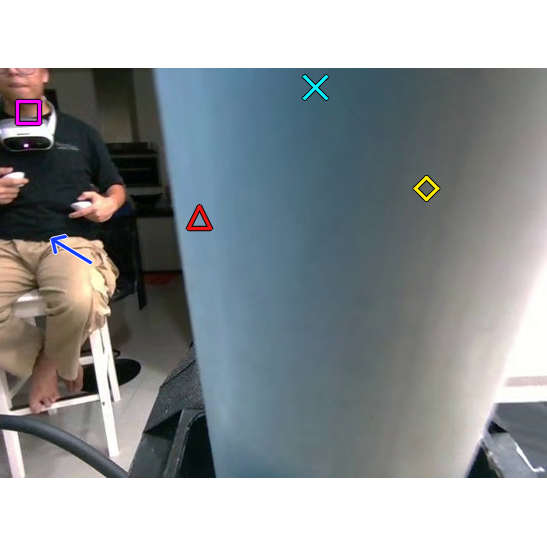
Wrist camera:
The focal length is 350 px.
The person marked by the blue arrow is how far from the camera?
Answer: 1095 mm
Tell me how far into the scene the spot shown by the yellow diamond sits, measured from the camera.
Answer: 37 mm
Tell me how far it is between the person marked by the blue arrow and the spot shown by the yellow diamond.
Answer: 1289 mm
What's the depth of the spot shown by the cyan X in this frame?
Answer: 35 mm
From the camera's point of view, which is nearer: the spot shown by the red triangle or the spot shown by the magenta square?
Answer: The spot shown by the red triangle
